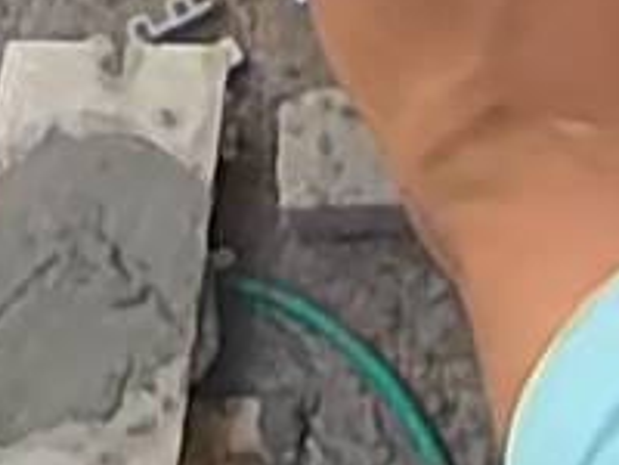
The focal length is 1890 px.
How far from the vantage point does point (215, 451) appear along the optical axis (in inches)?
62.56

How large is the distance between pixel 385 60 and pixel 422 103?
0.011 metres

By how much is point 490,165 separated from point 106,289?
3.974 ft

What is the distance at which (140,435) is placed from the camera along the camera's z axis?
1.504 meters

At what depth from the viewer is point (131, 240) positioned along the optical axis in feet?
5.137

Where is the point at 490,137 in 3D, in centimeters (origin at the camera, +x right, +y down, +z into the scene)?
(3.4, -1.8, 35.2)

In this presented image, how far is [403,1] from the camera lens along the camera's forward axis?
0.344m

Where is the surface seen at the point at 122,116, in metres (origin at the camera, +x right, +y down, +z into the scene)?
(-0.157, -0.099, 1.618)

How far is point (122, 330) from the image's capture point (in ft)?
5.026

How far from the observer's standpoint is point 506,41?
34.1 cm

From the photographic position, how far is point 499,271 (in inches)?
14.04

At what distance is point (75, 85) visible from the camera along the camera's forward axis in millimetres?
1627

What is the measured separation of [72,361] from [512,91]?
121.6 centimetres

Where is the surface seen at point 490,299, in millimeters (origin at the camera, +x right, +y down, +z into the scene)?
(34, 13, 358)

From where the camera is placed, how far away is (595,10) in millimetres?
331
